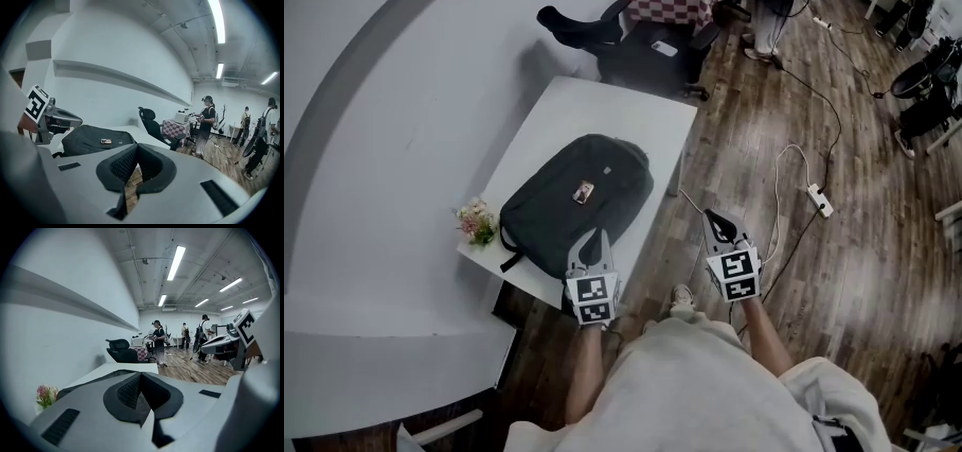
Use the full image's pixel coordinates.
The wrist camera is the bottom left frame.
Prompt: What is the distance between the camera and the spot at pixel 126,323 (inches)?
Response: I'd say 78.2 inches.

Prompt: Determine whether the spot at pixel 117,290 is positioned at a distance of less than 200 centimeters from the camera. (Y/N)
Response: Y.

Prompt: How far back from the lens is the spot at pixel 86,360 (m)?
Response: 0.636 meters, roughly.

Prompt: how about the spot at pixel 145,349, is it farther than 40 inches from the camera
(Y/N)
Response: Y.

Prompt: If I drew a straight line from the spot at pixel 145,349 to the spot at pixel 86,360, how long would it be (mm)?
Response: Just about 1426 millimeters.

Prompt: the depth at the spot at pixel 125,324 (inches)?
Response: I'd estimate 81.5 inches.

